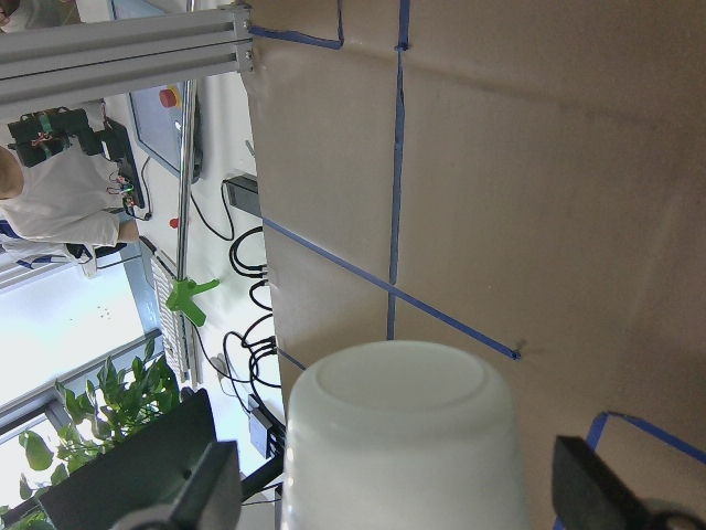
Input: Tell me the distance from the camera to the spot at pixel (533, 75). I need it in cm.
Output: 36.8 cm
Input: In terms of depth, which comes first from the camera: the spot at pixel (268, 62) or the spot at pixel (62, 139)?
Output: the spot at pixel (268, 62)
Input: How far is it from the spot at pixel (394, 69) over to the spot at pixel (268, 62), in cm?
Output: 17.8 cm
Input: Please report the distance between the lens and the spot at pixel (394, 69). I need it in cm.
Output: 45.2 cm
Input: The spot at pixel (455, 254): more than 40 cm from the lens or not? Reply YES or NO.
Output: YES
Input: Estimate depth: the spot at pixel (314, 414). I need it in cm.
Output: 11.8 cm
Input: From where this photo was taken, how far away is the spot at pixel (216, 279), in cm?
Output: 107.2 cm
